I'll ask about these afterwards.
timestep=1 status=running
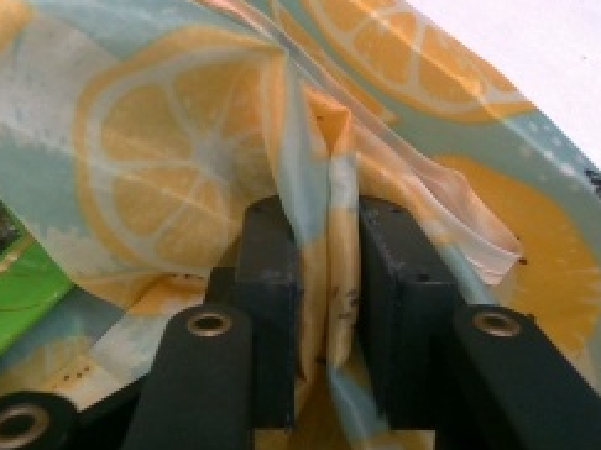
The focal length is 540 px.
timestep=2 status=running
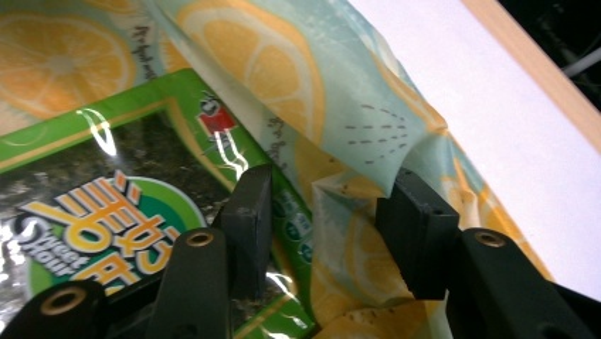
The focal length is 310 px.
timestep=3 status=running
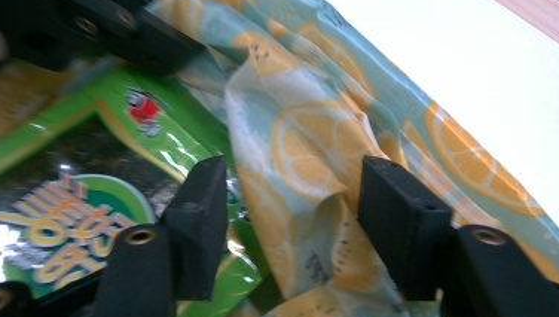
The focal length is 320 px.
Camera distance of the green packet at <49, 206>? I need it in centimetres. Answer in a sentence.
It's roughly 11.4 cm from the lens.
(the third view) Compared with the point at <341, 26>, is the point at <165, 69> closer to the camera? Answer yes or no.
no
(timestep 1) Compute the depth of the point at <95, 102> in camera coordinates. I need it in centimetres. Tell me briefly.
About 8.2 cm from the camera.
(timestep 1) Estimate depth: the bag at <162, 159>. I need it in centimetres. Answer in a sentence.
It's about 8.6 cm away.
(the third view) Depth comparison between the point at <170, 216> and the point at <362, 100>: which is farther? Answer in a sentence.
The point at <362, 100> is deeper.
